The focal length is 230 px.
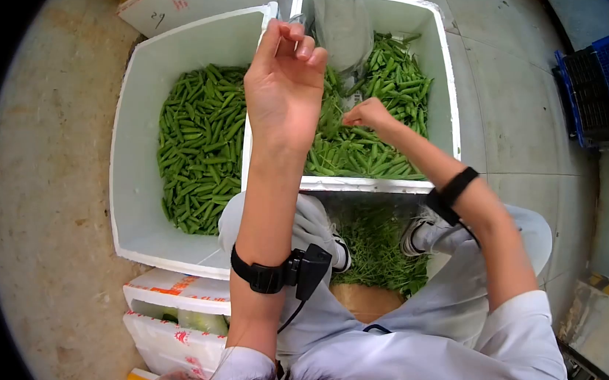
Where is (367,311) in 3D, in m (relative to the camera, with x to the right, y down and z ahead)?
(0.157, 0.312, 0.504)

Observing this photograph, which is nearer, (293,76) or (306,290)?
(293,76)

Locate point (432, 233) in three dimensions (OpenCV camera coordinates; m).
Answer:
(0.326, 0.110, 0.503)

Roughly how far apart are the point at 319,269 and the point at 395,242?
0.505m

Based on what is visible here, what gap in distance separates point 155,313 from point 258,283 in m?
0.624

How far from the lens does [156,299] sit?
1.355ft

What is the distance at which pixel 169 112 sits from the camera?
1.949ft

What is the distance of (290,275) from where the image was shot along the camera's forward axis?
239 millimetres

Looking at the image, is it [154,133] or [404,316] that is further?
[154,133]

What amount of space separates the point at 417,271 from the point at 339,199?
0.360 m

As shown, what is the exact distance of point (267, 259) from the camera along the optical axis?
8.56 inches

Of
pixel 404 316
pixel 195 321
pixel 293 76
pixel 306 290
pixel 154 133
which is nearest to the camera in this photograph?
pixel 293 76

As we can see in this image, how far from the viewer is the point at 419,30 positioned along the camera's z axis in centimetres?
52.7

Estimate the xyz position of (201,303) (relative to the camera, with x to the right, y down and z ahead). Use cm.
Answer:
(-23.3, 24.2, 41.1)

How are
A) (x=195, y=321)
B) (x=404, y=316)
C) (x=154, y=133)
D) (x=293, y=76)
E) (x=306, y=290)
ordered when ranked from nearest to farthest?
(x=293, y=76) → (x=306, y=290) → (x=404, y=316) → (x=195, y=321) → (x=154, y=133)

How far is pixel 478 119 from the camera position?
2.040 feet

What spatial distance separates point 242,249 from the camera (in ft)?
0.733

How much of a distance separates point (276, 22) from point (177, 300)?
0.545 metres

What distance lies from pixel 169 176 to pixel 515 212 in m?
0.869

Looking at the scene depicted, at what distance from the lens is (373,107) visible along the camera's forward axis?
0.366m

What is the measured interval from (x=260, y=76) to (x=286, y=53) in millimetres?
47

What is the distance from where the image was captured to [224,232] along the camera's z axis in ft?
0.934
